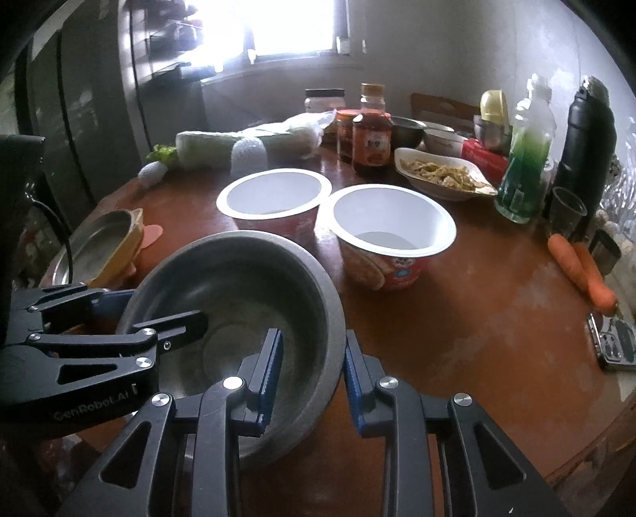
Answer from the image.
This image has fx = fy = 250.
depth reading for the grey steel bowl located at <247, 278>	16.2 centimetres.
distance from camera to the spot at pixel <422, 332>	16.8 centimetres.
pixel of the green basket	Not in view.
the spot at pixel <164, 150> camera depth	42.4 centimetres.
